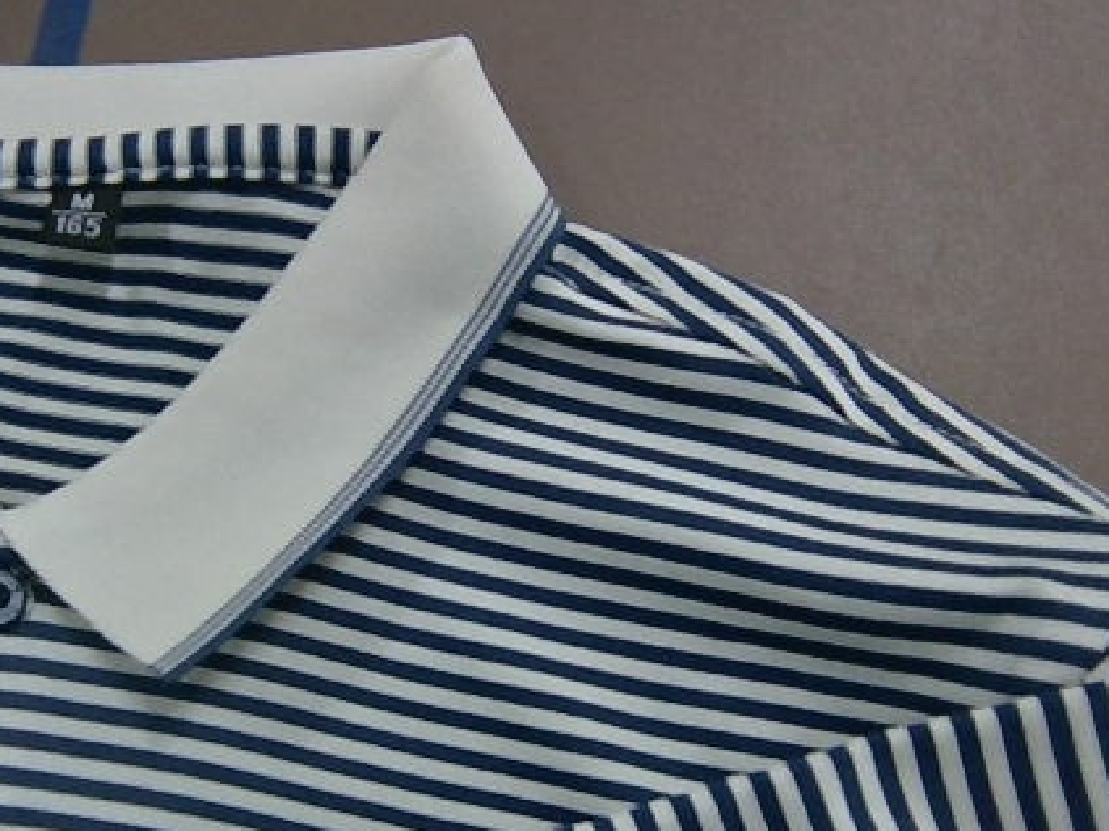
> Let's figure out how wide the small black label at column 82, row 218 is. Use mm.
Just about 13 millimetres.
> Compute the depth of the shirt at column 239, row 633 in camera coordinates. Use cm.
21.8 centimetres, roughly.
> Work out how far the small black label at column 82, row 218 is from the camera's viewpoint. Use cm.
Roughly 23.3 centimetres.
